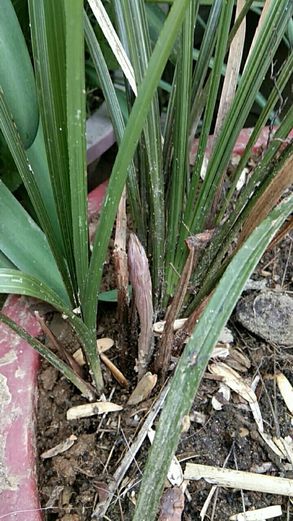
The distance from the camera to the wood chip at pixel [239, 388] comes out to 30.4 cm.
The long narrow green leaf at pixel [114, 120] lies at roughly 26.0 cm from the camera.
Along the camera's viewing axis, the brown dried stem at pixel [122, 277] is 26.2 cm out.
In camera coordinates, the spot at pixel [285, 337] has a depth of 31.8 cm.
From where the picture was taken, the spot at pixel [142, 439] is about 27.8 cm away.
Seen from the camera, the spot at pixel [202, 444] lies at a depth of 28.3 cm.
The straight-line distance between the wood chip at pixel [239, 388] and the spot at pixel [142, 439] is 6.3 cm.
